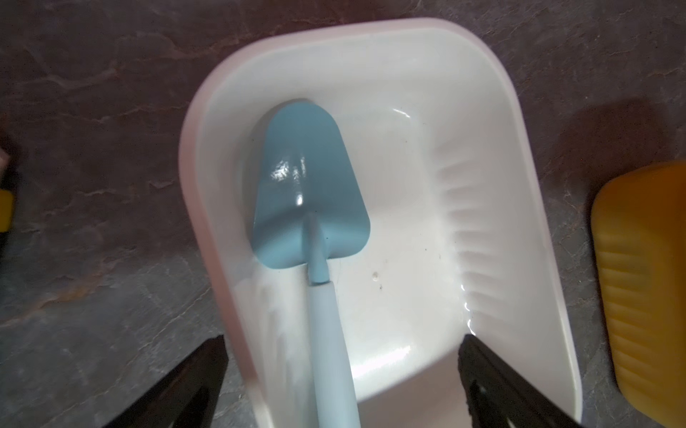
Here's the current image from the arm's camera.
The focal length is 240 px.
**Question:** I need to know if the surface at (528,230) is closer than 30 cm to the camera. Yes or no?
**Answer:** Yes

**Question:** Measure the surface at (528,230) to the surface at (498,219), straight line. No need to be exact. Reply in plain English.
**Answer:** The actual distance between the surface at (528,230) and the surface at (498,219) is close to 2 cm.

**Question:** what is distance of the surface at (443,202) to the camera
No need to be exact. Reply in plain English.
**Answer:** The image puts the surface at (443,202) at a depth of 18 cm.

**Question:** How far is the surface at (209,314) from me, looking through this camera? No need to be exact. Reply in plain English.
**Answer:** Measured from the camera, the surface at (209,314) is 15 cm away.

